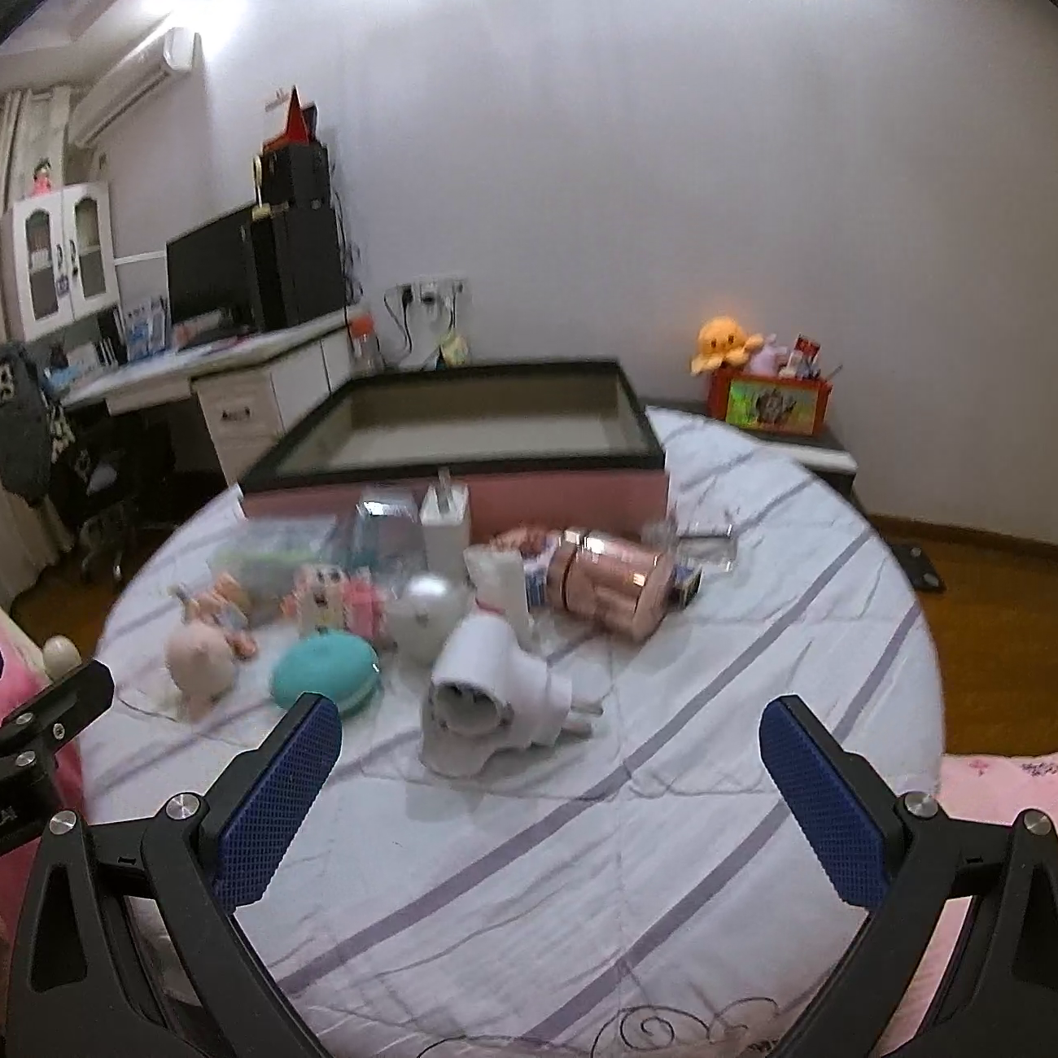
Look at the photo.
the rose-gold cylinder at <613, 582> overall length: 60 mm
the rose-gold cylinder at <613, 582> aperture needed: 41 mm
sensor-to-rose-gold cylinder at <613, 582> distance: 229 mm
the orange plush at <721, 343> depth from viewpoint: 1161 mm
